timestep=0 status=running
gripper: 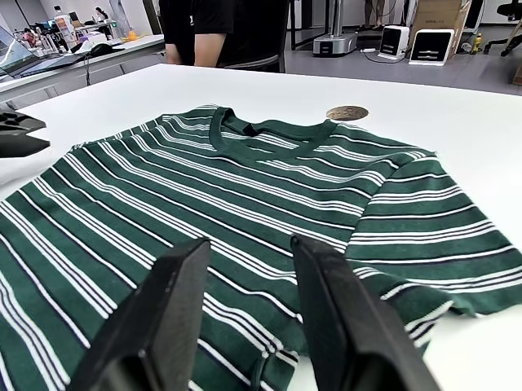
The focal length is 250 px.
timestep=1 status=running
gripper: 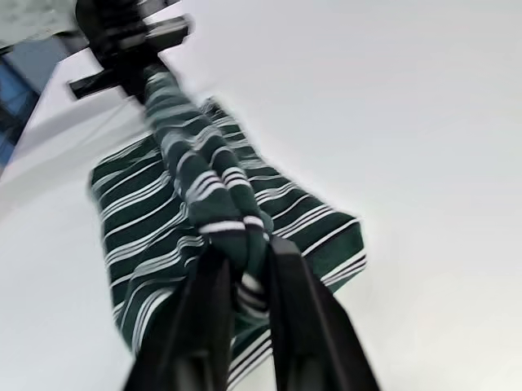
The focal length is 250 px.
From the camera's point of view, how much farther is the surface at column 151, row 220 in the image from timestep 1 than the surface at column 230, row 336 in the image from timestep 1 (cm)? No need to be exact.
12 cm, approximately.
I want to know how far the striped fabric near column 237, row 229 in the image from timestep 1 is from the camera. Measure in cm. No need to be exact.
About 8 cm from the camera.
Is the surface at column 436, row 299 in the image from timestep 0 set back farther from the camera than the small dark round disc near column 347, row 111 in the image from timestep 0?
nope
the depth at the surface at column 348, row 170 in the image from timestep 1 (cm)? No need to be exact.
The surface at column 348, row 170 in the image from timestep 1 sits about 18 cm away.
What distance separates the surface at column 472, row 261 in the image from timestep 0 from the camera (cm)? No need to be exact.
Around 14 cm.
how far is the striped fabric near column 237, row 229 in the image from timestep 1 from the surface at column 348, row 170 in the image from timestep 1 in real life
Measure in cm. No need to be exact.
It's about 12 cm.
